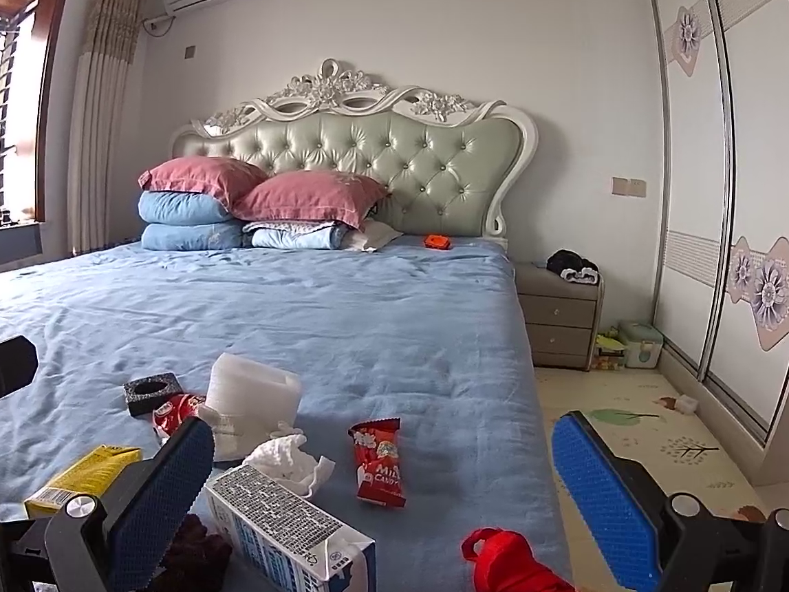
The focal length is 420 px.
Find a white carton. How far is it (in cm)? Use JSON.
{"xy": [294, 540], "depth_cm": 18.8}
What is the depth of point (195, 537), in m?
0.213
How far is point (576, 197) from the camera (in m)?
1.965
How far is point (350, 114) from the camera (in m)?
2.058
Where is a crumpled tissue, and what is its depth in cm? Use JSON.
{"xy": [291, 460], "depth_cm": 28.3}
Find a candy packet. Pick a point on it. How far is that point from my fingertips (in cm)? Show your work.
Where the fingertips would meet: at (384, 416), depth: about 12.9 cm
Candy packet: at (380, 460), depth: about 31.6 cm
Ahead = object depth - fingertip depth = 31.6 - 12.9 = 18.7 cm
Right of the fingertips: about -0.1 cm
Down from the fingertips: about 9.0 cm
Total distance = sqrt(ahead^2 + right^2 + down^2) = sqrt(18.7^2 + (-0.1)^2 + 9.0^2) = 20.8 cm
